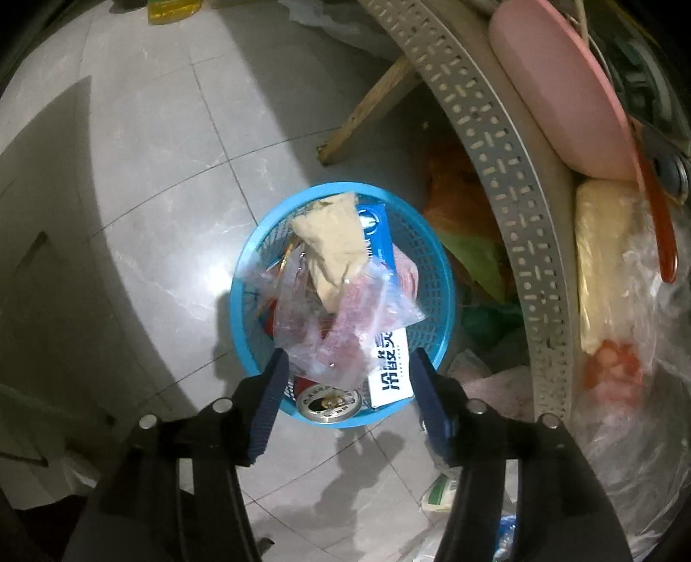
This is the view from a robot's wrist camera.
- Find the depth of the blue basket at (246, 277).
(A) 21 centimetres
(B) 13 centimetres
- A
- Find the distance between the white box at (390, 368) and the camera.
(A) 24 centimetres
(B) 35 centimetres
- A
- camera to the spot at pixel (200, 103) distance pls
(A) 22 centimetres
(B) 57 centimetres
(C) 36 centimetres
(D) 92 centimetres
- C
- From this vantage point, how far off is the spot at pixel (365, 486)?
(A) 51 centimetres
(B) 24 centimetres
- A
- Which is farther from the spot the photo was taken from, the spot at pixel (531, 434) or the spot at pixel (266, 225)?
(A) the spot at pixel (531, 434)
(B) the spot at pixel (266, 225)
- B
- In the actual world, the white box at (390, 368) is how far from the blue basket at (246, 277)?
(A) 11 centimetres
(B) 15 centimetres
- B
